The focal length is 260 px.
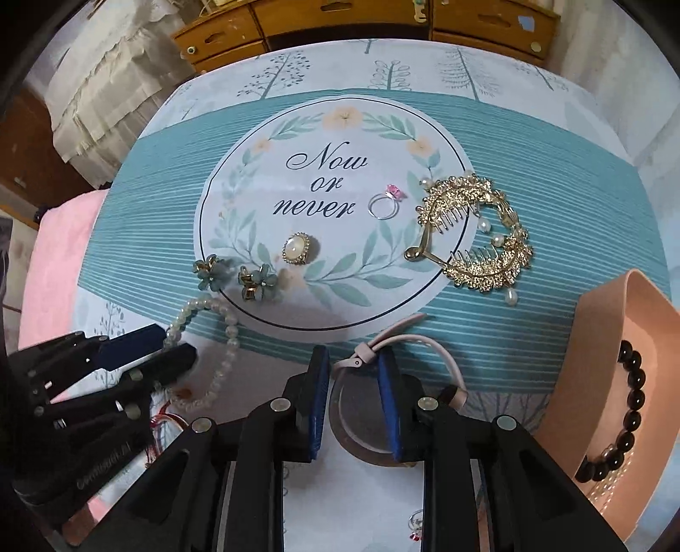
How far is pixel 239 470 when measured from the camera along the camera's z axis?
0.050m

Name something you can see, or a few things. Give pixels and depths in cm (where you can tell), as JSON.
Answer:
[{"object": "black bead bracelet", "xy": [631, 403]}, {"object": "pink-stone ring", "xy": [385, 203]}, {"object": "gold hair comb", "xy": [475, 229], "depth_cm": 13.9}, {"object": "pearls", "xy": [232, 336], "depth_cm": 14.3}, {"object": "watch", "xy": [361, 420], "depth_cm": 12.3}, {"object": "pearl ring", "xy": [297, 249]}]

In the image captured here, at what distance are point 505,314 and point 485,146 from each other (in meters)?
0.124

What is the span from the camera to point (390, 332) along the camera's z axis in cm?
12.9

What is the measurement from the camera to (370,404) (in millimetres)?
125

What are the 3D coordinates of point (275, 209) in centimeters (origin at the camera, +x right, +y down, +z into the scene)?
(-5.0, -5.4, 16.1)

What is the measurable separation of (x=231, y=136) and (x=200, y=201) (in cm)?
7.3

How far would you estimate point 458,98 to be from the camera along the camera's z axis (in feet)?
0.549

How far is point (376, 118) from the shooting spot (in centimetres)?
17.0

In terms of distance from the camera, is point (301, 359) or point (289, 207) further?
point (289, 207)

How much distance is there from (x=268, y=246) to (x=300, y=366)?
76 mm

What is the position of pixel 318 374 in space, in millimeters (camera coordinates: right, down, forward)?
(-13, 32, 97)

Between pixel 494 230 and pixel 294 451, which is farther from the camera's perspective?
pixel 494 230

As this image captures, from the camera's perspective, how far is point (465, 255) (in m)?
0.136

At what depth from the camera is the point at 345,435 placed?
0.119 metres

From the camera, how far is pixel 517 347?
0.392 feet

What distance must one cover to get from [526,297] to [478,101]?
0.581 ft

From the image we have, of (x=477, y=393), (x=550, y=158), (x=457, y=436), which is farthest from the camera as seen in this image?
(x=550, y=158)
